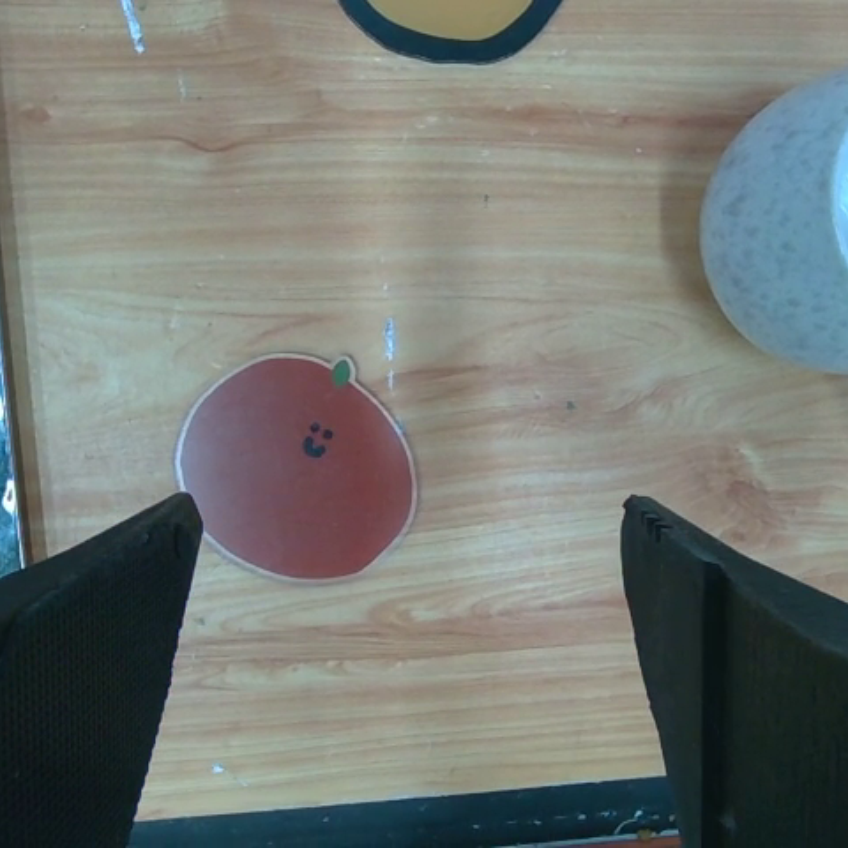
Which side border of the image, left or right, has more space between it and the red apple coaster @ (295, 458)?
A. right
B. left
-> A
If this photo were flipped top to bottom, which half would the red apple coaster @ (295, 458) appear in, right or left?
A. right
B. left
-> B
